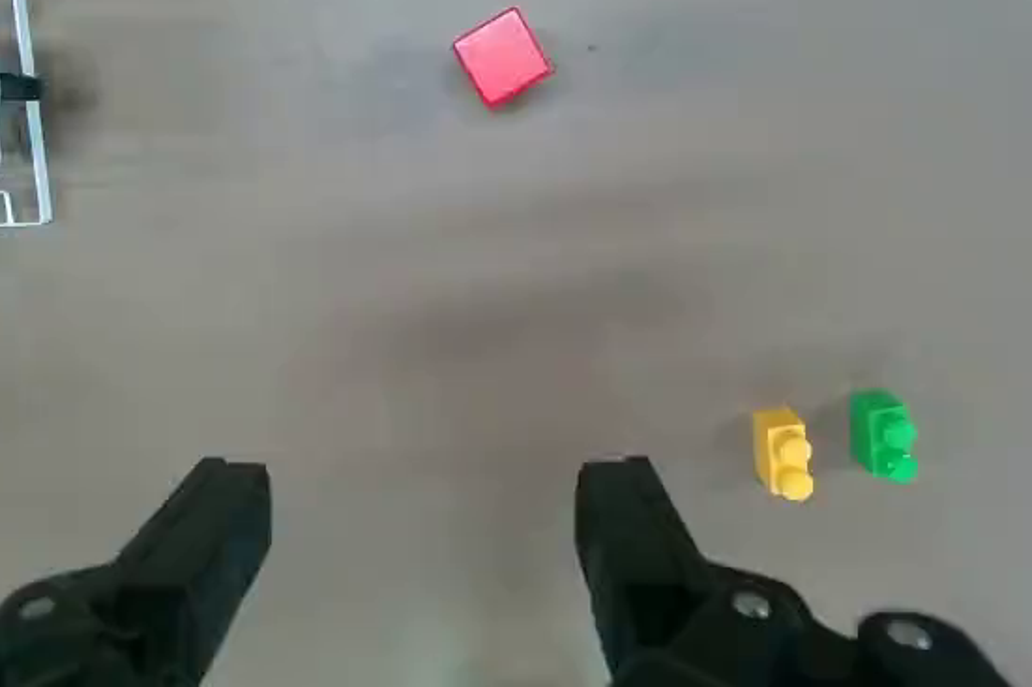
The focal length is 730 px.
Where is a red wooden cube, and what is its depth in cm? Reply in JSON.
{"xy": [502, 58], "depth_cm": 47.0}
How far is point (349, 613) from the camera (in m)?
0.681
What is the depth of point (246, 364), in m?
0.629
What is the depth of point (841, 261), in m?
0.613
